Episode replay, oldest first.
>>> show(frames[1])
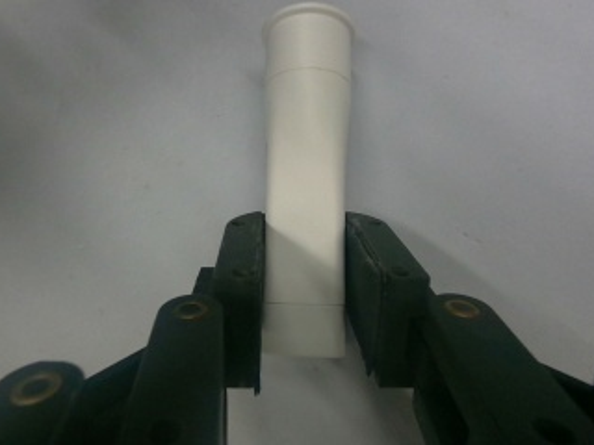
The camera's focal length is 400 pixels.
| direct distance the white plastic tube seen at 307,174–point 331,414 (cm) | 6 |
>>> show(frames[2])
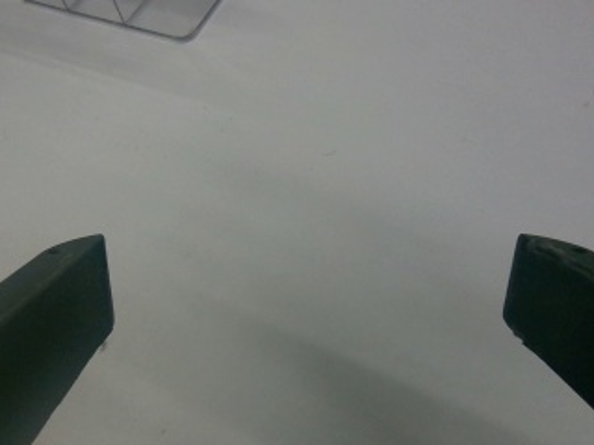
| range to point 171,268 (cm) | 16 |
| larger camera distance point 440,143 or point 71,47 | point 71,47 |
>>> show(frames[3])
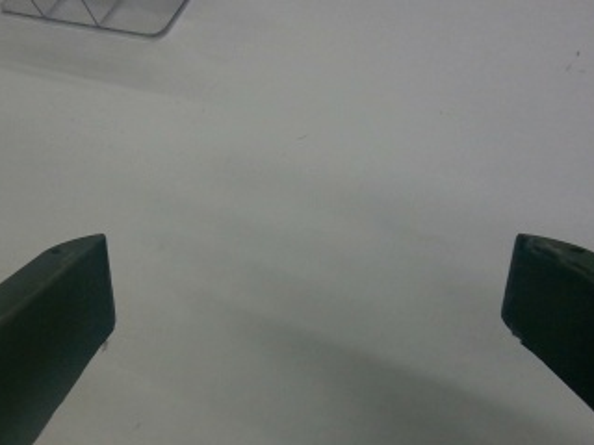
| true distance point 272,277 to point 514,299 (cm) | 8 |
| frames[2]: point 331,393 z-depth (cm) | 14 |
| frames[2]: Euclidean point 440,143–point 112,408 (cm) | 17 |
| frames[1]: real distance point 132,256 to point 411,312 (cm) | 9 |
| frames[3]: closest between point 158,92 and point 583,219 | point 583,219 |
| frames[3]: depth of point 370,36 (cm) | 20 |
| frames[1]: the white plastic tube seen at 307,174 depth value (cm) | 8 |
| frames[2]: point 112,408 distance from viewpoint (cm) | 14 |
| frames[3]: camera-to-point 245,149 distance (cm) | 18 |
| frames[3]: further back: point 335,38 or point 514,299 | point 335,38 |
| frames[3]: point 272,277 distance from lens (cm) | 15 |
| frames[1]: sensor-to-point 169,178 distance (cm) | 13 |
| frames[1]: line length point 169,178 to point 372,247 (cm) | 8 |
